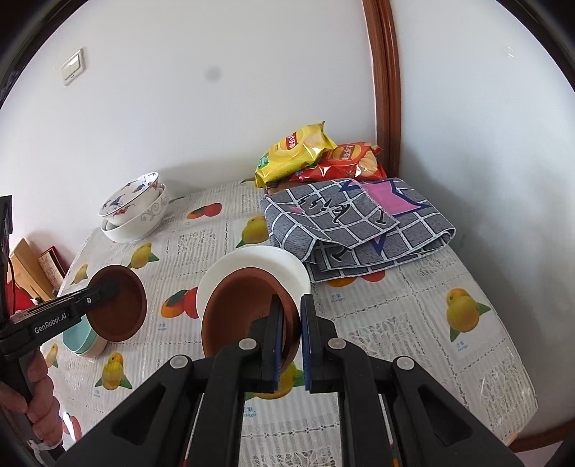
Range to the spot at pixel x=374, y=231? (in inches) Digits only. 11.7
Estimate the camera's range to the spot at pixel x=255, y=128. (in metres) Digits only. 0.493
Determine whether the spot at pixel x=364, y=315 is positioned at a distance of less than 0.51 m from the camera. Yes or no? yes
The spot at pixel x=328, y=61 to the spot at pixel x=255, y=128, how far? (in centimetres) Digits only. 26.1
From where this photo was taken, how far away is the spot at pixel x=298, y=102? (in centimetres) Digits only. 47.2
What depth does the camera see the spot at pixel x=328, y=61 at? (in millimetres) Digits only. 406
